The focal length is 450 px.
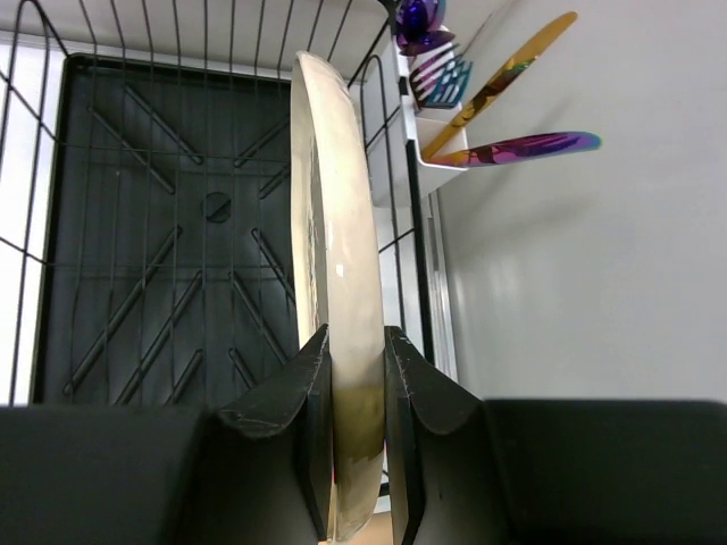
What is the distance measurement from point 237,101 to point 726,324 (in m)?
0.490

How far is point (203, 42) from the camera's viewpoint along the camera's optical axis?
1.499 ft

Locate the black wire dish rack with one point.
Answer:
(136,227)

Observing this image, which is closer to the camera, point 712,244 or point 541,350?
point 712,244

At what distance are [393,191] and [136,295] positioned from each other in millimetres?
263

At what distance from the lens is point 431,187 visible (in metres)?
0.418

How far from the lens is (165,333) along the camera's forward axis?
428mm

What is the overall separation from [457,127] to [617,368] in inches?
9.83

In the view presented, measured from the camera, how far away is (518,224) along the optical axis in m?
0.491

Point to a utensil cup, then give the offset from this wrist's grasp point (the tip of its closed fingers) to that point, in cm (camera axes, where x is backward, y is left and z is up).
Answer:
[439,103], offset (-17.7, -5.8, 14.3)

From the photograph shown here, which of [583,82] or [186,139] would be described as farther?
[186,139]

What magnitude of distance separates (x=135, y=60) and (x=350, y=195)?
1.512 ft

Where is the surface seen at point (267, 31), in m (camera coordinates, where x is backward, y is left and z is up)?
(-0.450, 0.093, 0.243)

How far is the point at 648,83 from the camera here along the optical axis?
352mm

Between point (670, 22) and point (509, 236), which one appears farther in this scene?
point (509, 236)

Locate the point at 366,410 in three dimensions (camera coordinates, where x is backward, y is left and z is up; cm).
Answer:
(-10.8, -0.2, -3.4)

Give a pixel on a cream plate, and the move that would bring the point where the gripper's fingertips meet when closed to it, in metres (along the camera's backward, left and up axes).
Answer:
[335, 204], offset (0.042, 0.006, 0.036)

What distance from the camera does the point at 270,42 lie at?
46.4cm

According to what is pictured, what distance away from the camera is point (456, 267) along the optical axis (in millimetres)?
602

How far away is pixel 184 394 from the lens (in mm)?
418
